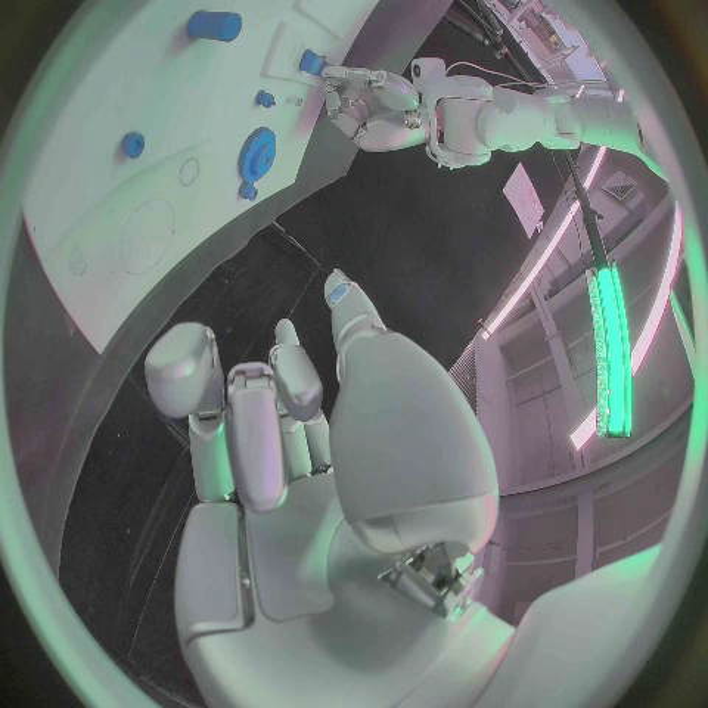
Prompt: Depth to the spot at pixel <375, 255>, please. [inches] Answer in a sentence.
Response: The depth of the spot at pixel <375, 255> is 35.0 in.

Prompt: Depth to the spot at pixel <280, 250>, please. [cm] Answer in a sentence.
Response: From the viewpoint of this photo, the spot at pixel <280, 250> is 82.2 cm away.

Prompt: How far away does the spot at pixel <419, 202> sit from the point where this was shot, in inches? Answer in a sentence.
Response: The spot at pixel <419, 202> has a depth from the camera of 30.7 in.

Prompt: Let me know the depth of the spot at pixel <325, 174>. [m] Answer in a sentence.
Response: Relative to the camera, the spot at pixel <325, 174> sits at a depth of 0.472 m.

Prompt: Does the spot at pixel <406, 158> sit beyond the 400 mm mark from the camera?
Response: yes

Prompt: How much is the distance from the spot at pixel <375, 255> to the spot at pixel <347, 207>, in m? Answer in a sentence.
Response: Measured point to point, the spot at pixel <375, 255> and the spot at pixel <347, 207> are 0.223 m apart.

